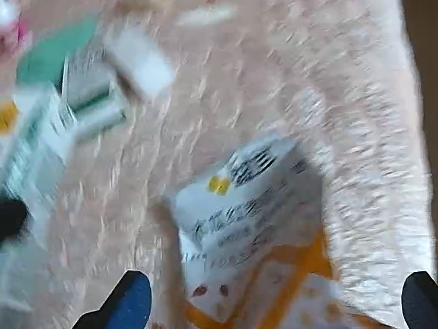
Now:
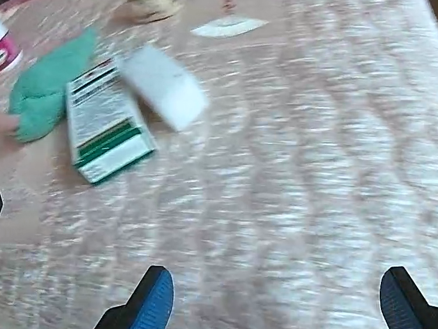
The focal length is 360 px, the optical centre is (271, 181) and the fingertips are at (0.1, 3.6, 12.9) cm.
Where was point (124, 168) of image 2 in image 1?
[101, 129]
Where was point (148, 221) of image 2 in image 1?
[112, 168]
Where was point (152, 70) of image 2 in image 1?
[131, 48]
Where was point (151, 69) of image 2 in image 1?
[131, 48]
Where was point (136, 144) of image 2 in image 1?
[111, 109]
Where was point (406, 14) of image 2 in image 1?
[367, 5]
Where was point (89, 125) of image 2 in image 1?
[77, 93]
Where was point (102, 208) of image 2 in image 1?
[79, 159]
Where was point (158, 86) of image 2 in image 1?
[133, 60]
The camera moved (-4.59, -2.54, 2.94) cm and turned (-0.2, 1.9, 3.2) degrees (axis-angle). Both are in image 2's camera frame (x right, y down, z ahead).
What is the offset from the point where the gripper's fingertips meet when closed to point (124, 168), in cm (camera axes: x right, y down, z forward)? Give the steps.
Match in image 1: (101, 129)
Lens distortion: too large to triangulate
Estimated depth ≈ 22.1 cm
Right of the camera ≈ -9.5 cm
Down from the camera ≈ -0.8 cm
Offset = (right, down, depth) - fingertips = (-9.5, -0.8, 22.1) - (0.1, 3.6, 12.9) = (-9.6, -4.4, 9.2) cm
Would closing now pinch that exact spot? no
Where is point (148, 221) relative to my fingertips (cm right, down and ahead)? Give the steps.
Match in image 1: (112, 168)
Lens distortion: too large to triangulate
Estimated depth ≈ 19.6 cm
Right of the camera ≈ -7.0 cm
Down from the camera ≈ 2.3 cm
Offset = (right, down, depth) - fingertips = (-7.0, 2.3, 19.6) - (0.1, 3.6, 12.9) = (-7.1, -1.3, 6.7) cm
Would closing now pinch that exact spot? no
